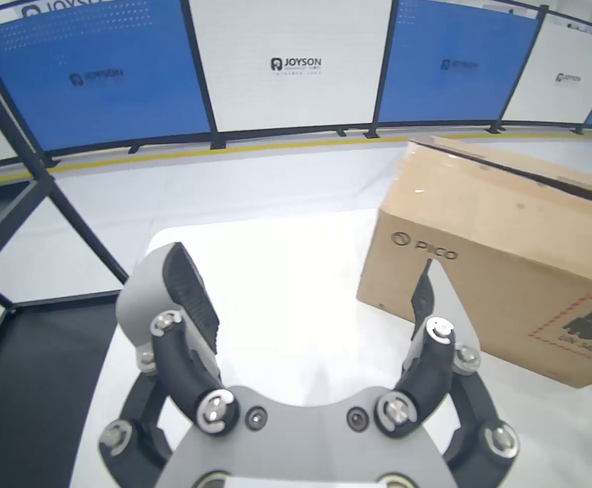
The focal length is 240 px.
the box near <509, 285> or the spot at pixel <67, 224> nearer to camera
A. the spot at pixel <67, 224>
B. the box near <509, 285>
B
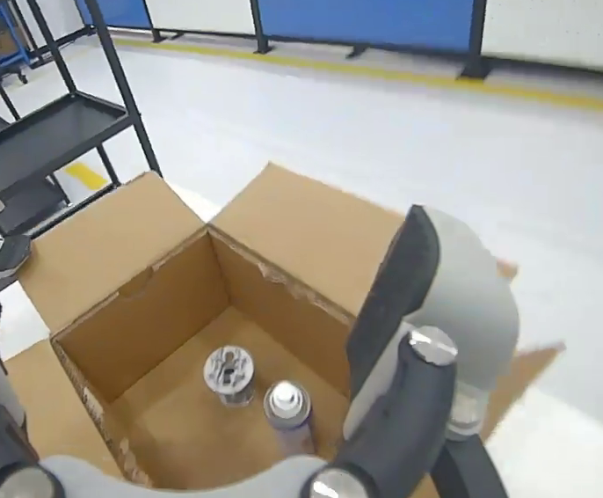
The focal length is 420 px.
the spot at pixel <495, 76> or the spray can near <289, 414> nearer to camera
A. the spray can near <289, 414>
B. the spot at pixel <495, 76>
A
